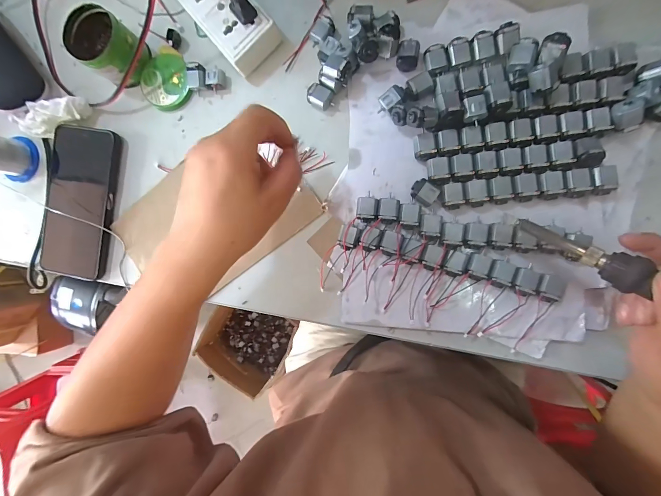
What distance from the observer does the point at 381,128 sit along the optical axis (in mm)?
295

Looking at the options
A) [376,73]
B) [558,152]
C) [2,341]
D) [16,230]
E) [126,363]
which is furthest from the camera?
[2,341]

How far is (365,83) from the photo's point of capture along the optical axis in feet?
0.975

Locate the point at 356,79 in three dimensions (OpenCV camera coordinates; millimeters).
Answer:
(25, -163, 299)

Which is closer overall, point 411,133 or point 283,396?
point 411,133

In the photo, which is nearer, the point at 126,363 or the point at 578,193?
the point at 126,363

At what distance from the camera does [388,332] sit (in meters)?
0.300

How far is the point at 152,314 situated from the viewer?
211 mm

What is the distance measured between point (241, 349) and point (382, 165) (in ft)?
2.836

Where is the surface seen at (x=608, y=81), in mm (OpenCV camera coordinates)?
(225, -134, 251)

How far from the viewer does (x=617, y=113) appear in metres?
0.243

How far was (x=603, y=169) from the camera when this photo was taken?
0.255m

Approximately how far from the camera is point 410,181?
0.286 meters

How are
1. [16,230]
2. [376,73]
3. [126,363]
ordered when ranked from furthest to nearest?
[16,230] > [376,73] > [126,363]

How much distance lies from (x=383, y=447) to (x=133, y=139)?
38.7 centimetres

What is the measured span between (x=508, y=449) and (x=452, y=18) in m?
0.355

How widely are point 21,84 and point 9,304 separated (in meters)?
1.070

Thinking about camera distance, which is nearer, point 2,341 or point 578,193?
point 578,193

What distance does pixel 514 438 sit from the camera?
230mm

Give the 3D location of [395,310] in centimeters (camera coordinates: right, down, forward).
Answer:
(6.1, 5.8, 29.2)

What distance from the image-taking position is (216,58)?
1.060ft

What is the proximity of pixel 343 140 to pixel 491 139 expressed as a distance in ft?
0.429

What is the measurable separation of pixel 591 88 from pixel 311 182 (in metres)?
0.247
